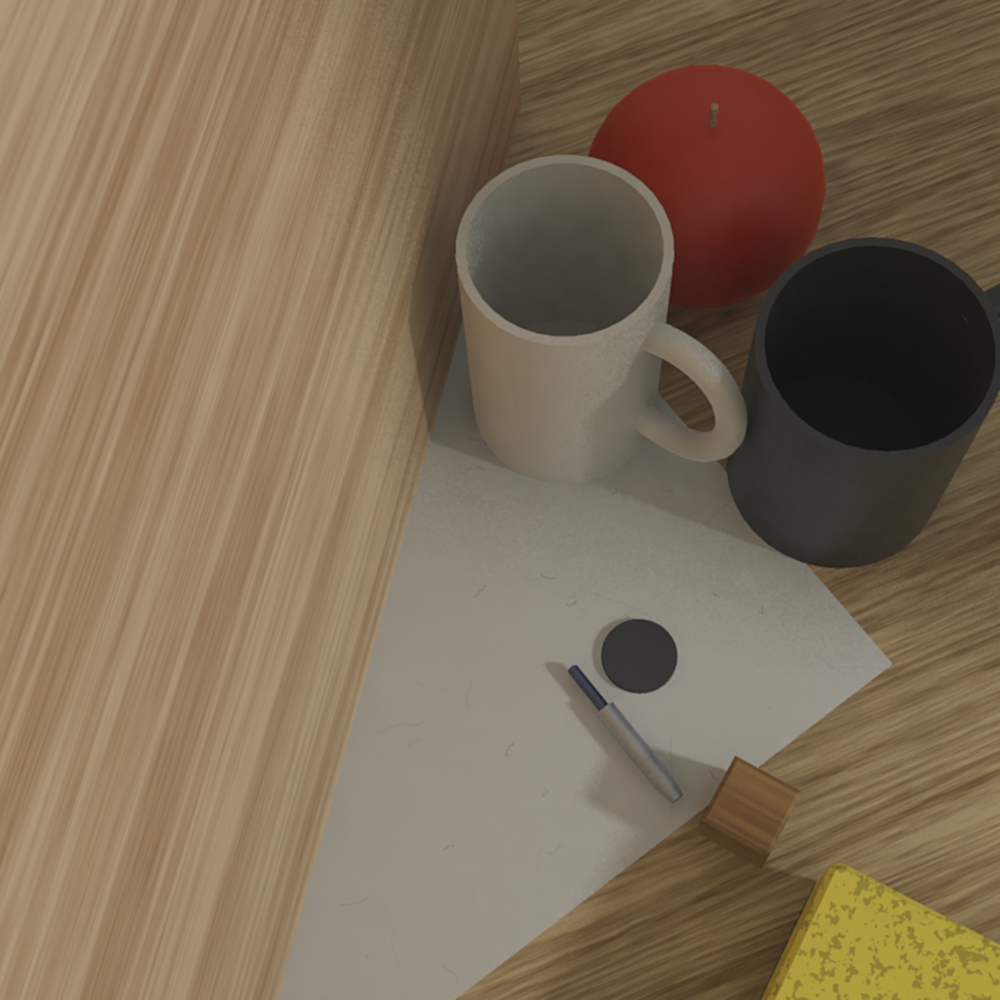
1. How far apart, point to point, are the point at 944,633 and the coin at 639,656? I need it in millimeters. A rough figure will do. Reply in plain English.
The coin at 639,656 lies at a distance from the point at 944,633 of about 103 millimeters.
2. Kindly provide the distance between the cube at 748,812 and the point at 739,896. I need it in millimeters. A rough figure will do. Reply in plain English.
A straight line from the cube at 748,812 to the point at 739,896 would be 33 millimeters long.
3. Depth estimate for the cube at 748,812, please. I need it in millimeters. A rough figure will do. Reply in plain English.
Looking through the camera, the cube at 748,812 is about 530 millimeters away.
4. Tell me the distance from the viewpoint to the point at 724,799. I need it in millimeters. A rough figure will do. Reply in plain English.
The z-distance from the camera to the point at 724,799 is 532 millimeters.
